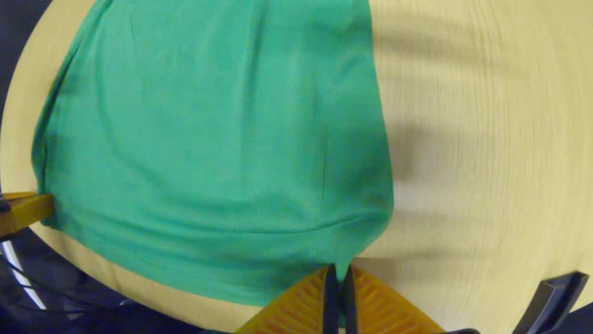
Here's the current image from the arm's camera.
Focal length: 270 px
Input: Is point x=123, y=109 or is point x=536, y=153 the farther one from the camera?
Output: Point x=123, y=109.
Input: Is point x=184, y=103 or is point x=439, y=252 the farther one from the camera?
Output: Point x=184, y=103.
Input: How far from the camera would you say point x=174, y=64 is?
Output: ~15.8 cm.
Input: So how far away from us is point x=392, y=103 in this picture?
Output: ~13.8 cm.
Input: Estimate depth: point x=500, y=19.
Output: ~12.2 cm.
